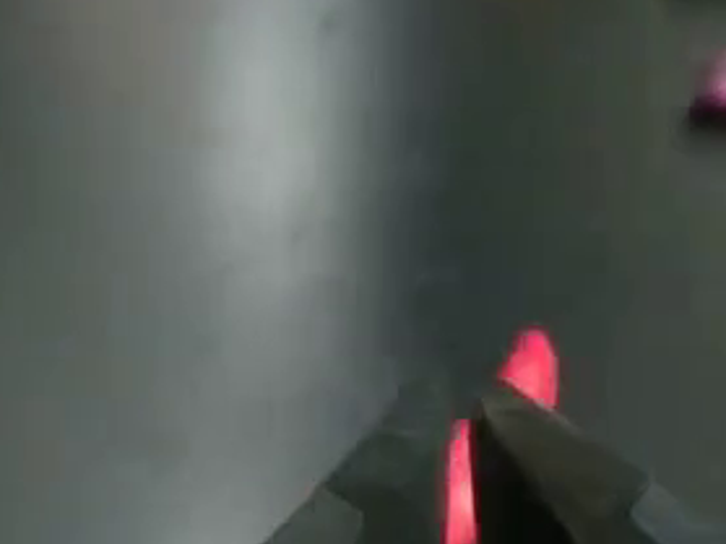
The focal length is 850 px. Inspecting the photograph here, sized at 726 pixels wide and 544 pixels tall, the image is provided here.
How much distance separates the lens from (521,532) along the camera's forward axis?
0.078m

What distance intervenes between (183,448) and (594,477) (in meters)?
0.111

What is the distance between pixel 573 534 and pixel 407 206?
13.8cm

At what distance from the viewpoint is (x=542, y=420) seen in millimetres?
91

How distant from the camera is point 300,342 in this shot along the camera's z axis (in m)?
0.182

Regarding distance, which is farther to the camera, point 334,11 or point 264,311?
point 334,11

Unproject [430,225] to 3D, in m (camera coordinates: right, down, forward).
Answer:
(0.016, -0.011, 0.197)

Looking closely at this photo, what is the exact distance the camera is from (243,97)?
0.215 meters

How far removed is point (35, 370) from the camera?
177mm

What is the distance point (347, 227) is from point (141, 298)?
0.048m

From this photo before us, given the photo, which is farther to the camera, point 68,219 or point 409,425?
point 68,219

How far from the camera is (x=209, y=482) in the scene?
16.6 cm

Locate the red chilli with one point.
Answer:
(526, 368)

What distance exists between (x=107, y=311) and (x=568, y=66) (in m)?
0.131

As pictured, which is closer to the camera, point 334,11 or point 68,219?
point 68,219

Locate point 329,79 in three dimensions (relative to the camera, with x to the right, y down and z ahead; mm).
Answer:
(-8, -49, 218)

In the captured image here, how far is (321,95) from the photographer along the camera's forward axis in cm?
21.6

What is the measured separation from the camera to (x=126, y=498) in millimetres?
165
